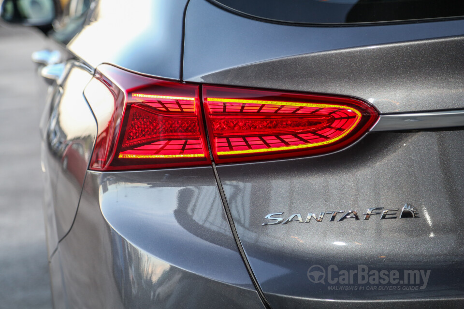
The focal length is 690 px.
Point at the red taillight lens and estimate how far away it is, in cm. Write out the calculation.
Pixel: (229, 122)
Edge pixels: (96, 118), (371, 125)
Apparent span = sqrt((371 - 96)^2 + (125 - 118)^2) = 275 px
Physical span: about 52.0 cm
Depth = focal length * physical span / apparent span = 690 * 52.0 / 275 = 130.5 cm
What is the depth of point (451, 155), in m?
1.257
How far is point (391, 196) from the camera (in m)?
1.263
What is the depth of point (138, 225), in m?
1.296
